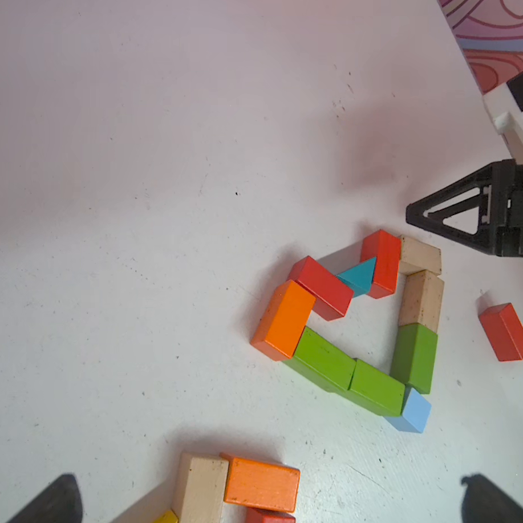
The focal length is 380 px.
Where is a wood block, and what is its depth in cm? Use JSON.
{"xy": [201, 478], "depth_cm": 27.1}
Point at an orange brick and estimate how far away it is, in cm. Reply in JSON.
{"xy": [261, 486], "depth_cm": 28.8}
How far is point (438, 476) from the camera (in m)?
0.399
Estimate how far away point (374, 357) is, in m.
0.398
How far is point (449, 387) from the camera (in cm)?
43.4
